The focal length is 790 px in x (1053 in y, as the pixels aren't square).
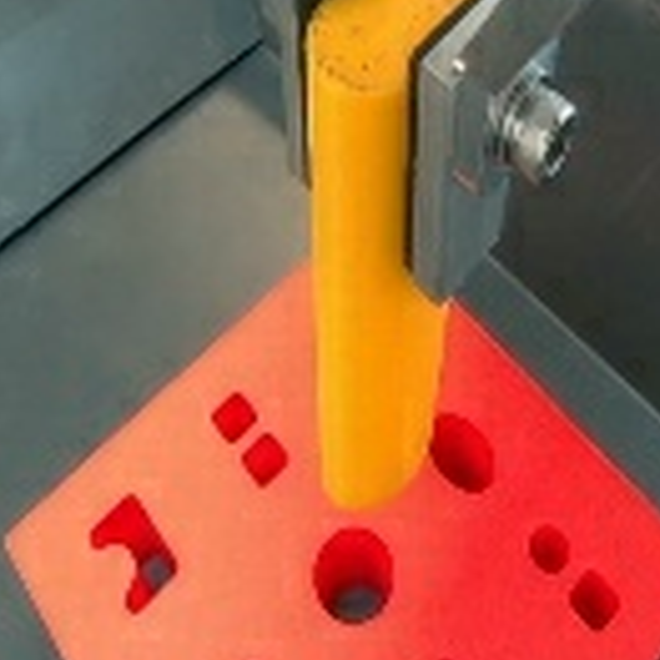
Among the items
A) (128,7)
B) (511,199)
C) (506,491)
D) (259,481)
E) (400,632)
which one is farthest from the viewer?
(128,7)

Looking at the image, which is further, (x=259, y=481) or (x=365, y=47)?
(x=259, y=481)

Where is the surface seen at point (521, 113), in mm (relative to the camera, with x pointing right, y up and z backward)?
(28, 23, -113)

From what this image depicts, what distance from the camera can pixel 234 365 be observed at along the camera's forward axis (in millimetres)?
402

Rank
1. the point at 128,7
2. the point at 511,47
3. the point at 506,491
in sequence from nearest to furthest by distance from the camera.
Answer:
the point at 511,47 → the point at 506,491 → the point at 128,7

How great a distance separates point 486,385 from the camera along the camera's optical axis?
0.388 metres

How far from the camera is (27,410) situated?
0.457 m

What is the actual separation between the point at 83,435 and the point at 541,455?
0.829 ft

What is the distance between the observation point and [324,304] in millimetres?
153

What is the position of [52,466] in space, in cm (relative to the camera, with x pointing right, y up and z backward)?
(-15.4, -5.7, -43.9)

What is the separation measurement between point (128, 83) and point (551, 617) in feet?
1.276

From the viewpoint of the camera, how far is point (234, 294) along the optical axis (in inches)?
19.19

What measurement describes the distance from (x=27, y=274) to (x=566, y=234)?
333 millimetres

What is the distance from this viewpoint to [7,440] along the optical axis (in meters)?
0.449

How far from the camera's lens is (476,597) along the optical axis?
1.107ft

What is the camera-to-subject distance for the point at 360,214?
133mm

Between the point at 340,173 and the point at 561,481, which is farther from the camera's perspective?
the point at 561,481

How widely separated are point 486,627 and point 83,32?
395mm

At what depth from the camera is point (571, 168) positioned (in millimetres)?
429

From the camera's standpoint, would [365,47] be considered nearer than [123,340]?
Yes

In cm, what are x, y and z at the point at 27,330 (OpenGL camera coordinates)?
(-18.5, 0.0, -48.5)

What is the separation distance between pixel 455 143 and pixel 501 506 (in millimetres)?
260

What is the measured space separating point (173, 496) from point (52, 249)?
20.5 centimetres
